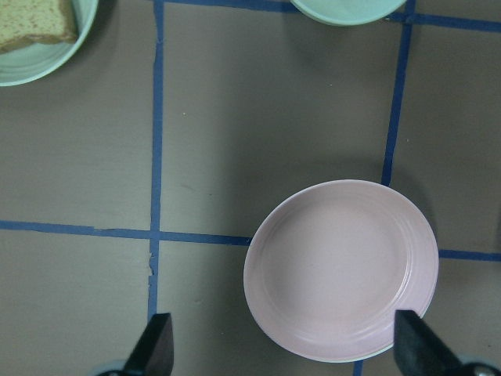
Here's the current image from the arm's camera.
**Question:** How far must the jaws travel forward to reach the level of the light blue plate at 23,66?
Options: 14 centimeters | 22 centimeters | 9 centimeters
**Answer:** 22 centimeters

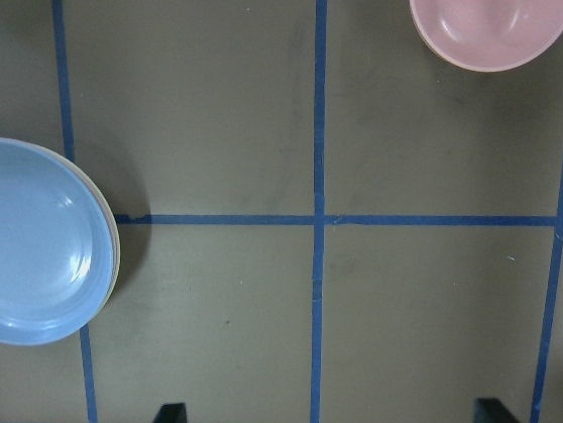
**Question:** How far must the jaws travel forward to reach the level of the light blue plate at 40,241?
Options: 31 centimeters | 19 centimeters | 7 centimeters | 11 centimeters
**Answer:** 31 centimeters

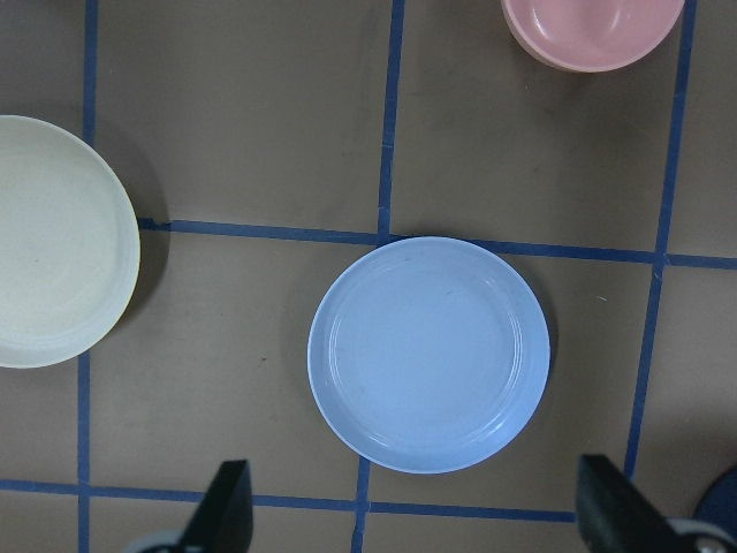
**Question:** How far must the jaws travel forward to reach the level of the light blue plate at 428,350?
Options: 124 centimeters | 15 centimeters | 30 centimeters | 61 centimeters
**Answer:** 30 centimeters

